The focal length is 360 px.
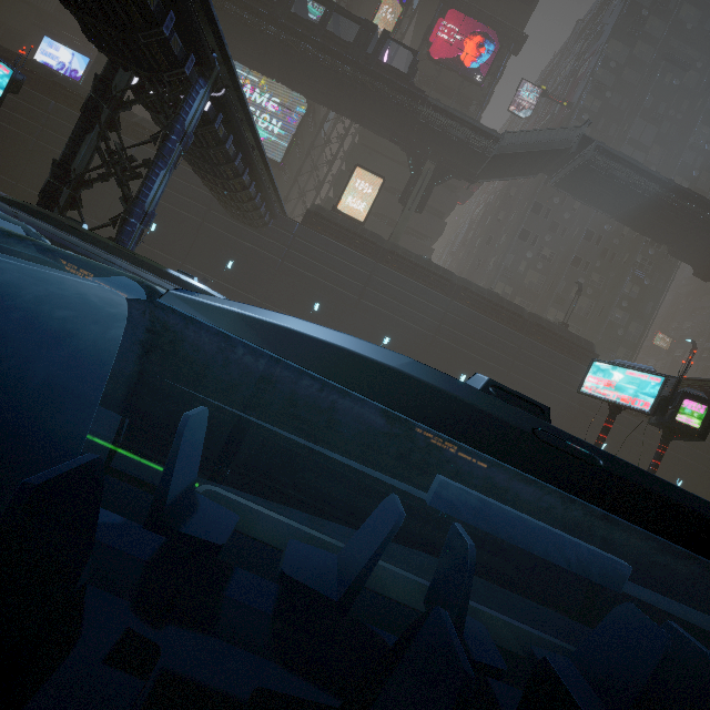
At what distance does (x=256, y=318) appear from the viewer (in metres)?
1.64

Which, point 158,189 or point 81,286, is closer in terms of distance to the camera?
point 81,286

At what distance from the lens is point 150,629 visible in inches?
81.7

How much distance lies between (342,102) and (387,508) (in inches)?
1320

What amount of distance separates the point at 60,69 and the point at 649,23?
62816 mm

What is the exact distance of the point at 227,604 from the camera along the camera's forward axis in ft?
7.64

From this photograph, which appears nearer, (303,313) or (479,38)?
(303,313)

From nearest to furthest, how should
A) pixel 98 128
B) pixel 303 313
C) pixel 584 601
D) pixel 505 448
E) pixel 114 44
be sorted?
pixel 505 448
pixel 584 601
pixel 114 44
pixel 98 128
pixel 303 313

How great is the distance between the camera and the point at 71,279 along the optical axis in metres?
2.10

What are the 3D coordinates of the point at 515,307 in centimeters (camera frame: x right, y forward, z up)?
(1191, 2638, 350)

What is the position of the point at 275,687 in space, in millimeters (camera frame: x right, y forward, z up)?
(-467, 2088, -1954)

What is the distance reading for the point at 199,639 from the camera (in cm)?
215

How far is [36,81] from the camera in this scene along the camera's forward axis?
949 inches

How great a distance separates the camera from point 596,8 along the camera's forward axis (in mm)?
45188

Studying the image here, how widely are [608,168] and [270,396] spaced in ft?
106

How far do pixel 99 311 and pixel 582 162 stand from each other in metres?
34.4

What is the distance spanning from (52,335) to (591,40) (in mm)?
58449

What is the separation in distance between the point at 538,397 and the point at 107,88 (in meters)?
28.2

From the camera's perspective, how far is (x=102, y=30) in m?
9.52

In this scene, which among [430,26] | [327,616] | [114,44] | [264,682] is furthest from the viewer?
[430,26]

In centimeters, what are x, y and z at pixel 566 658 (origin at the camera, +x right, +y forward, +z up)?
(173, 291, -248)

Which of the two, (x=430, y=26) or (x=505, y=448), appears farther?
(x=430, y=26)

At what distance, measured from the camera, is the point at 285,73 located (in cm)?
2825
